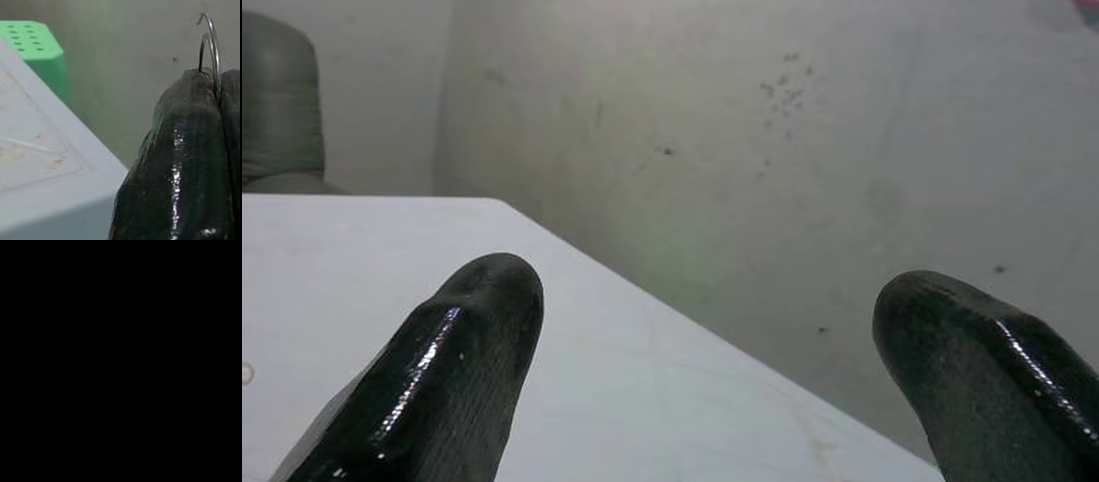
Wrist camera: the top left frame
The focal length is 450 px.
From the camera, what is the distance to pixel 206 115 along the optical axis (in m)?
0.073

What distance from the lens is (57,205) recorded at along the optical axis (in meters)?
0.309

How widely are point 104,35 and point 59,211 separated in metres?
0.726

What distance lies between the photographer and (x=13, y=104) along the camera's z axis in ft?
1.400

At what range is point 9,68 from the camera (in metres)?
0.498

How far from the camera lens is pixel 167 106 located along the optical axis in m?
0.079

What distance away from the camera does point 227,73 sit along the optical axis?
0.299 feet

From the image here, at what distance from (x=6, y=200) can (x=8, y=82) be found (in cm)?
18.2

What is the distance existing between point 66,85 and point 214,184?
2.976 ft

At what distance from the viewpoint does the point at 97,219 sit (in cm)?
31.7

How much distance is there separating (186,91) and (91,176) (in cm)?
26.1

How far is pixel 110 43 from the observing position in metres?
0.972

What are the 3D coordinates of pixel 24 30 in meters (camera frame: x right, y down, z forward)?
(-0.211, -0.202, 1.014)

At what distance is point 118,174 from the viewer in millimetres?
341

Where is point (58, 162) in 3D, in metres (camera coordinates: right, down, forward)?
(-0.045, 0.031, 0.350)

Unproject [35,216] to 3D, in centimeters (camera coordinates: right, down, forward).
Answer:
(-5.2, 5.9, 30.0)

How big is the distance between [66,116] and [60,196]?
4.36 inches
